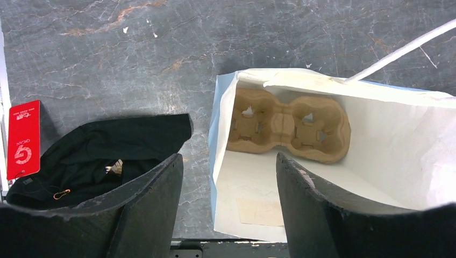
**If the brown cup carrier were moved halfway toward the red tag at pixel (24, 113), would it then be left of the red tag at pixel (24, 113) in the camera's view?**
No

**In the horizontal range covered by the red tag at pixel (24, 113) and the brown cup carrier, is the brown cup carrier at the right or left end?**
Right

